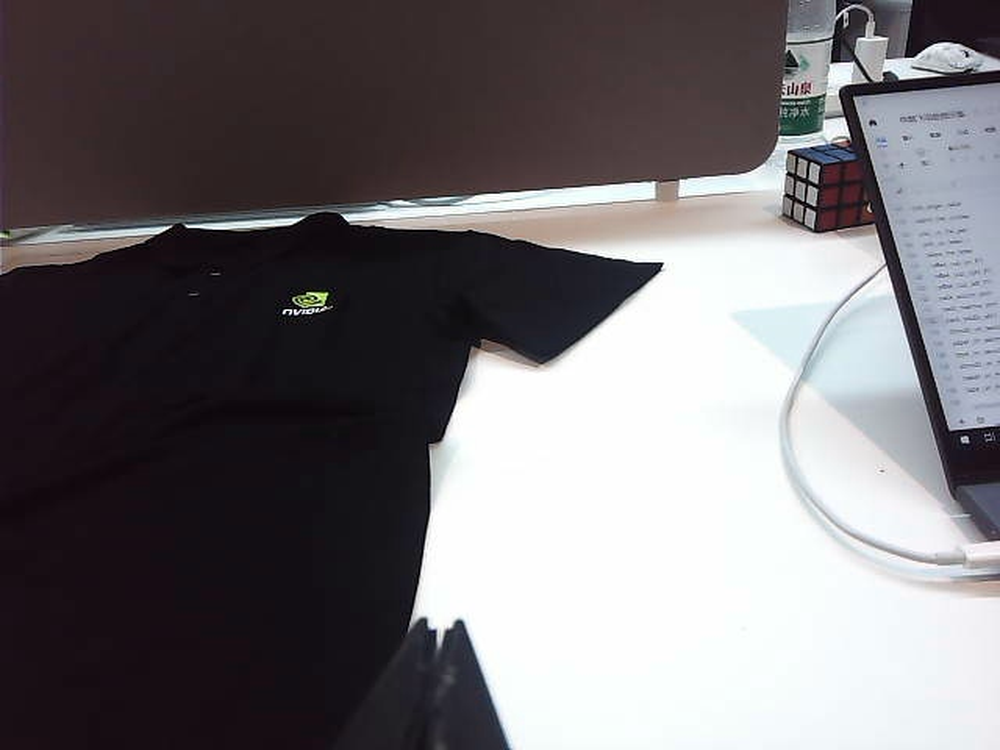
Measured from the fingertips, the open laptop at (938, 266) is 33 cm away.
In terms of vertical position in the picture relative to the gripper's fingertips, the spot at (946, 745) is further down.
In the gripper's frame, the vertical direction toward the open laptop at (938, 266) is down.
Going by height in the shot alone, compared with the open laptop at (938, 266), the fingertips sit lower.
